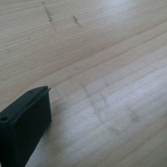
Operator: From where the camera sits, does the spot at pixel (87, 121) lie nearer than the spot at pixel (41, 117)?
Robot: nope
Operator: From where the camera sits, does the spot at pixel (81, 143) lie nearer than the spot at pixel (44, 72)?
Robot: yep
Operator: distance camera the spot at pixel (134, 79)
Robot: around 11.1 cm
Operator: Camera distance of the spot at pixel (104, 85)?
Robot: around 11.1 cm
